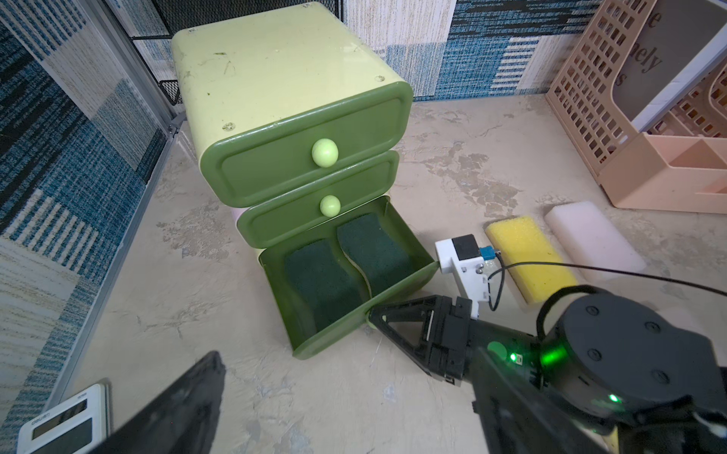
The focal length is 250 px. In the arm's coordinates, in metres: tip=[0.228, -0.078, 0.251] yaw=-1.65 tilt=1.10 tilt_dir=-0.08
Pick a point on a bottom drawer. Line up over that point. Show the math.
Bottom drawer: pixel (354, 263)
Where the gripper would land: (350, 401)
Error right in the image ≈ 0.005 m
Error up in the image ≈ 0.150 m
Image right, in the arm's axes = (cos(yaw), sin(yaw)) = (cos(-1.65), sin(-1.65)) = (-0.079, -0.997)
Image up, in the arm's axes = (-sin(yaw), cos(yaw)) = (0.997, -0.079)
Move = error right × image right + error up × image up = 0.005 × (-0.079, -0.997) + 0.150 × (0.997, -0.079) = (0.149, -0.017) m
Target = tip + move = (0.228, -0.078) + (0.149, -0.017) = (0.377, -0.095) m
Distance to move = √(0.149² + (-0.017)²) = 0.150 m
Already lined up (within 0.02 m)? 0.150 ≥ 0.02, so no
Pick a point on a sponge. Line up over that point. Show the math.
Sponge: pixel (516, 235)
Where the gripper would land: (350, 401)
Error right in the image ≈ 0.248 m
Error up in the image ≈ 0.192 m
Image right, in the arm's axes = (cos(yaw), sin(yaw)) = (cos(-1.65), sin(-1.65)) = (-0.079, -0.997)
Image up, in the arm's axes = (-sin(yaw), cos(yaw)) = (0.997, -0.079)
Move = error right × image right + error up × image up = 0.248 × (-0.079, -0.997) + 0.192 × (0.997, -0.079) = (0.172, -0.262) m
Target = tip + move = (0.228, -0.078) + (0.172, -0.262) = (0.400, -0.340) m
Distance to move = √(0.172² + (-0.262)²) = 0.313 m
Already lined up (within 0.02 m)? 0.313 ≥ 0.02, so no
